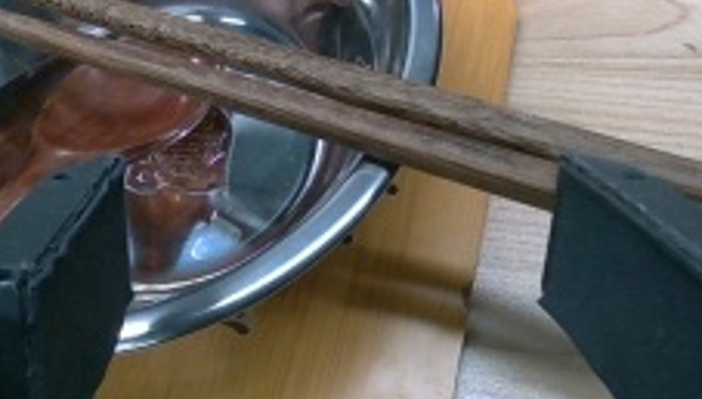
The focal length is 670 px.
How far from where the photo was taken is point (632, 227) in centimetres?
8.2

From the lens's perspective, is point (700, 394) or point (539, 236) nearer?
point (700, 394)

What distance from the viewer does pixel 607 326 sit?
0.088m

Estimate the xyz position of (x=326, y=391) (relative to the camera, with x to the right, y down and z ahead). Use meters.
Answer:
(-0.006, 0.041, 0.149)

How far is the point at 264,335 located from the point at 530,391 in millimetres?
58

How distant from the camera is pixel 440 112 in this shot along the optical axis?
0.105 meters

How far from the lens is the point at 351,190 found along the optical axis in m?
0.118

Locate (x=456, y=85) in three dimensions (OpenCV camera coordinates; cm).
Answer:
(2.8, -3.1, 18.3)

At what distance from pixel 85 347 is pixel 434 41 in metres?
0.085

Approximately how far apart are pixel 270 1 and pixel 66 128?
2.51 inches

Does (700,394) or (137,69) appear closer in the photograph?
(700,394)

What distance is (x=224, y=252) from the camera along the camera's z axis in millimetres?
159

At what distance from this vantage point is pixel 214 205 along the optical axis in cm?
16.5

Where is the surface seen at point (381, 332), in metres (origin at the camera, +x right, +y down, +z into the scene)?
(0.006, 0.030, 0.154)

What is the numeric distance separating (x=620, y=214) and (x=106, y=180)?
65mm

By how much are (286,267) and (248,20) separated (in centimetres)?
9.4

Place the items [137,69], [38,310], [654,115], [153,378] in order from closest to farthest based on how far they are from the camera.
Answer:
[38,310], [137,69], [153,378], [654,115]

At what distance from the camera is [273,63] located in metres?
0.118

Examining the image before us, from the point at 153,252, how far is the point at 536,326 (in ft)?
0.294

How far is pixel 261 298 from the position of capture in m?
0.112

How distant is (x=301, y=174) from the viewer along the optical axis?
16.7 cm

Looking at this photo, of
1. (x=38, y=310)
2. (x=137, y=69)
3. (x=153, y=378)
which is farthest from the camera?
(x=153, y=378)
